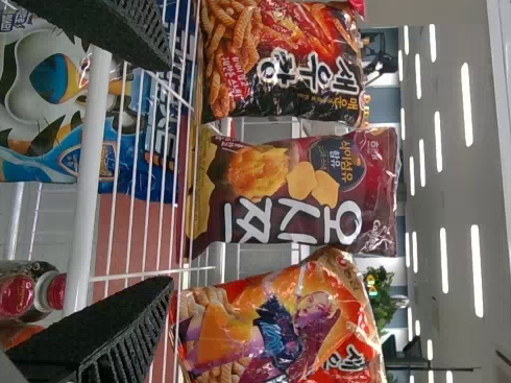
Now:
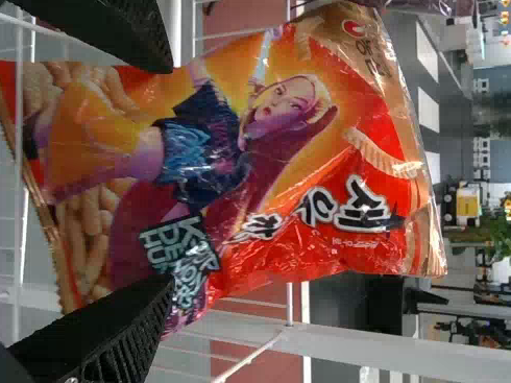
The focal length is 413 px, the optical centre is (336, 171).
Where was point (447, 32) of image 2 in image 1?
hidden
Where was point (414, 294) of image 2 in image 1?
hidden
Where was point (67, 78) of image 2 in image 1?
[206, 300]
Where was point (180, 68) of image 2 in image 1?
[257, 286]
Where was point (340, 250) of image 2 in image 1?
[339, 381]
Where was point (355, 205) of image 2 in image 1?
[350, 358]
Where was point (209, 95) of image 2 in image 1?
[274, 302]
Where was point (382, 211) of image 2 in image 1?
[361, 360]
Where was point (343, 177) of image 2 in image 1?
[345, 345]
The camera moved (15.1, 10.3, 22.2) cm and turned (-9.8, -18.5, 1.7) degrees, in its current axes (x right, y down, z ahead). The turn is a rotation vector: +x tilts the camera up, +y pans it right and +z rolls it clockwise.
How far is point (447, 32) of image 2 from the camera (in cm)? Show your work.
Same point in image 1: hidden, so can't triangulate
Depth by eye ≈ 599.1 cm
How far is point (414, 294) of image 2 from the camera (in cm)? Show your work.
Same point in image 1: hidden, so can't triangulate
Depth by eye ≈ 344.7 cm
